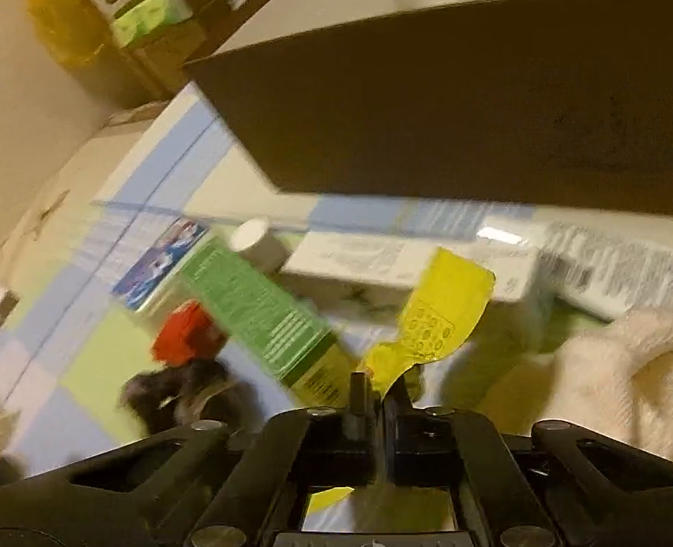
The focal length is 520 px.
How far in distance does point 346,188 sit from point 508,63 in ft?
0.515

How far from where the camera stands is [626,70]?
0.165 metres

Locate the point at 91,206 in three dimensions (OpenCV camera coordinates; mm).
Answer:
(-282, -75, 555)

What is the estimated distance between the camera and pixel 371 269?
0.783ft

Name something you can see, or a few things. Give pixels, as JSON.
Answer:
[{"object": "yellow sachet", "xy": [436, 316]}]

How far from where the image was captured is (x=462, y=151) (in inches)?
9.87

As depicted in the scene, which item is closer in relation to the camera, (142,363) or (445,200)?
(445,200)

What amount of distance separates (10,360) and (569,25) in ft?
1.697

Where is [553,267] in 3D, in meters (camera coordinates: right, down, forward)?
(0.093, -0.002, 0.214)

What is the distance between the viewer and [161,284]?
1.083 ft

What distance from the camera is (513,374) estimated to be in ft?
0.643

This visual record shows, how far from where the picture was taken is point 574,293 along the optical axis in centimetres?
20.7

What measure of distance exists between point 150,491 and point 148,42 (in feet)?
4.677

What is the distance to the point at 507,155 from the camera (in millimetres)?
237

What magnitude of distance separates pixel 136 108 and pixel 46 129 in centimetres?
34.7

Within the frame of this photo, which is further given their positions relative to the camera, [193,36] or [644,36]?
[193,36]

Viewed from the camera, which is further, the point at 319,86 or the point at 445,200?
the point at 445,200

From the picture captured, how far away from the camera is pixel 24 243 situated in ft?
4.764
